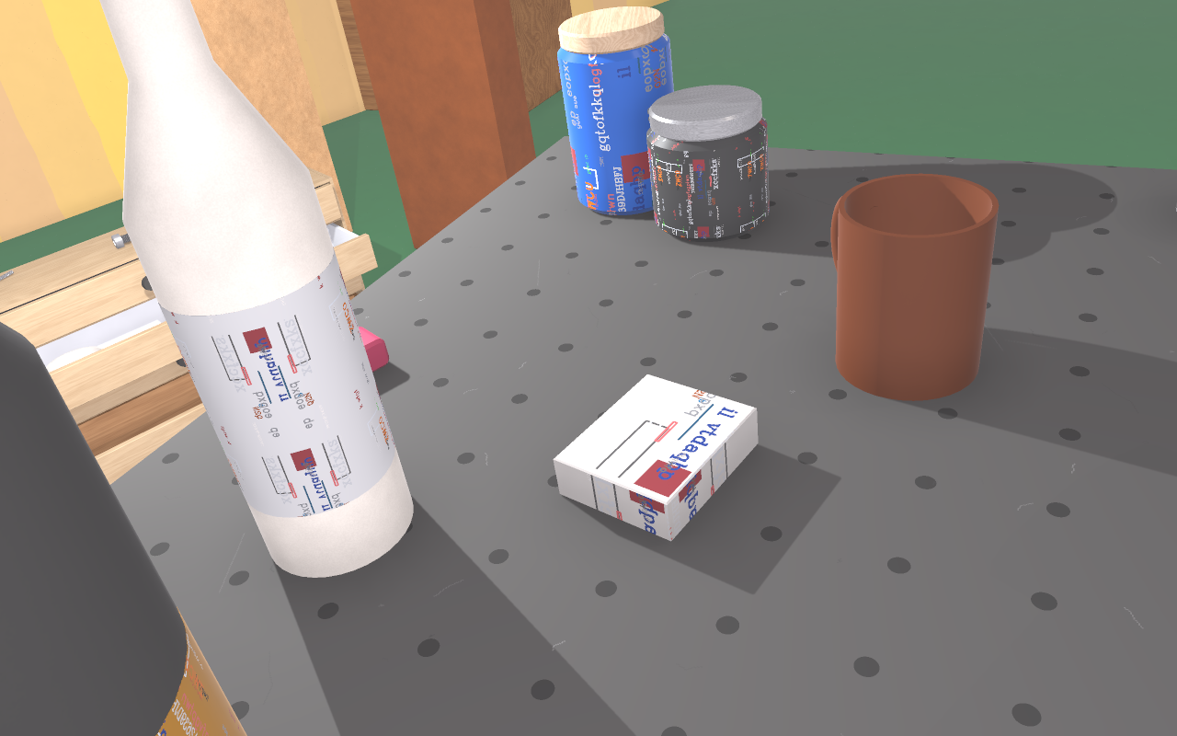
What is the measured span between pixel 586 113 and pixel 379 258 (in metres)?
1.82

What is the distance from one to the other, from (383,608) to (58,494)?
272mm

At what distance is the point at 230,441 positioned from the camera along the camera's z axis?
0.42 m

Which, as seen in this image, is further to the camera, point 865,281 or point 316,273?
point 865,281

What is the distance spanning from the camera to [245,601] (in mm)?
448

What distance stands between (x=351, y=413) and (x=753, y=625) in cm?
20.1

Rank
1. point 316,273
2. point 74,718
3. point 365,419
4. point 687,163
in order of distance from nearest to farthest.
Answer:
point 74,718 → point 316,273 → point 365,419 → point 687,163

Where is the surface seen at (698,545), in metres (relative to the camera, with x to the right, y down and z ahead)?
(0.052, 0.084, 0.440)

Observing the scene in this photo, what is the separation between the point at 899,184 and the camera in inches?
20.46

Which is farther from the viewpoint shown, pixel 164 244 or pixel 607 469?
pixel 607 469

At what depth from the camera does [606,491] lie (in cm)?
45.5

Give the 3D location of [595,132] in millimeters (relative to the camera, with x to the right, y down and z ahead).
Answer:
(5, -183, 719)

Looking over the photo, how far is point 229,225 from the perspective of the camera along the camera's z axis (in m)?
0.35

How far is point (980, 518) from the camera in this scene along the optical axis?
431mm

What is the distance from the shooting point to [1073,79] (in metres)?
2.87

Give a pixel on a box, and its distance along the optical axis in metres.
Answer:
(657, 454), 0.460 metres

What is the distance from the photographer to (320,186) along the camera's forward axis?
1.85m

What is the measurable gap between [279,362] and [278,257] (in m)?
0.05
